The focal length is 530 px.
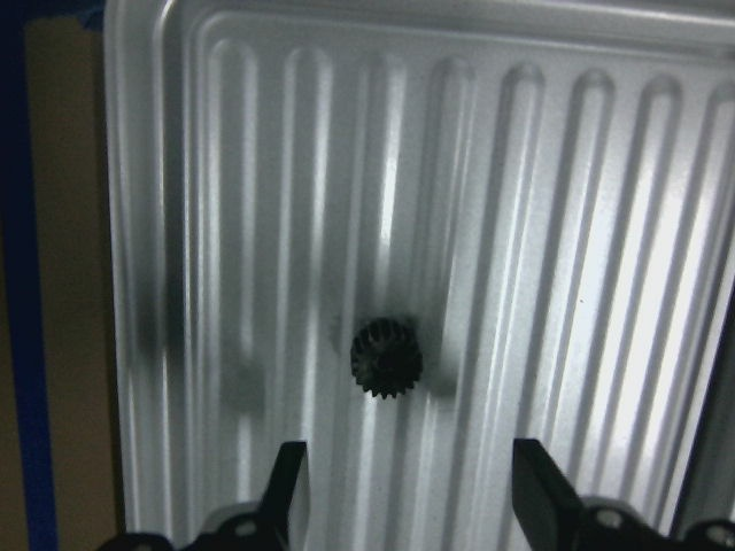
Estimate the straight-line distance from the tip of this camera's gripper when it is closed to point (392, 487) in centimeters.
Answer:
2.8

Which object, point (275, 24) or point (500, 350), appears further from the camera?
point (500, 350)

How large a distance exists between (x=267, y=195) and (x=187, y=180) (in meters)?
0.023

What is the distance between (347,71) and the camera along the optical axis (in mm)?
149

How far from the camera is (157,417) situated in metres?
0.171

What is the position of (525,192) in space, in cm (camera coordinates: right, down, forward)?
(4.7, -2.5, 16.1)

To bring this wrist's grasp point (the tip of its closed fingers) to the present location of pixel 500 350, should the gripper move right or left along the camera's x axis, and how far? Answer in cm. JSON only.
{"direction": "right", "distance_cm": 3.1}

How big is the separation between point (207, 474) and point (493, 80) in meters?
0.153

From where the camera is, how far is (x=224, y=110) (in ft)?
0.490

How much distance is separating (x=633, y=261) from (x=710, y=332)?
39 millimetres

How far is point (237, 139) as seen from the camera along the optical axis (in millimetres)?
152

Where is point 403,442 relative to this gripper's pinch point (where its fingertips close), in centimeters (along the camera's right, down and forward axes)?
(0.0, -0.1, 2.0)

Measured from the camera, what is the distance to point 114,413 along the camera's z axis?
0.173 metres

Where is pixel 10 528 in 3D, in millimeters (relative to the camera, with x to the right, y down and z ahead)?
(-123, 87, 181)

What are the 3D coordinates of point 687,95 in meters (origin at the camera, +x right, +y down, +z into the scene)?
(0.093, -0.053, 0.156)

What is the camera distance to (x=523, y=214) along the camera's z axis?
162 millimetres

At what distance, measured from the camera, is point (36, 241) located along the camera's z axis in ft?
0.516

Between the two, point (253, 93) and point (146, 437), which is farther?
point (146, 437)

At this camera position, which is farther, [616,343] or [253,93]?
[616,343]

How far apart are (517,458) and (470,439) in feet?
0.115

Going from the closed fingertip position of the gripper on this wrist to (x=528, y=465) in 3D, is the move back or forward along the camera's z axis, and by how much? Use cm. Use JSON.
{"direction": "back", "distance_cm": 2.2}

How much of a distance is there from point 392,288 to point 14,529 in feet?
0.506

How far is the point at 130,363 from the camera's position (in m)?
0.165

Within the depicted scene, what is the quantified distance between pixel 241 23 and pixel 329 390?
11.2 cm

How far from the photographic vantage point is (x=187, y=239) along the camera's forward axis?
0.517ft
